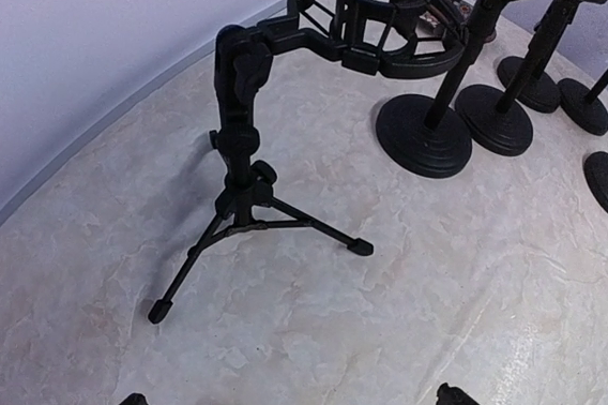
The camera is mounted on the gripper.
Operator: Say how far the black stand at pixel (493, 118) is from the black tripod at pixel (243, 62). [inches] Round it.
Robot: 14 inches
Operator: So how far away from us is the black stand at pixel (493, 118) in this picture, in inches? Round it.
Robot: 16 inches
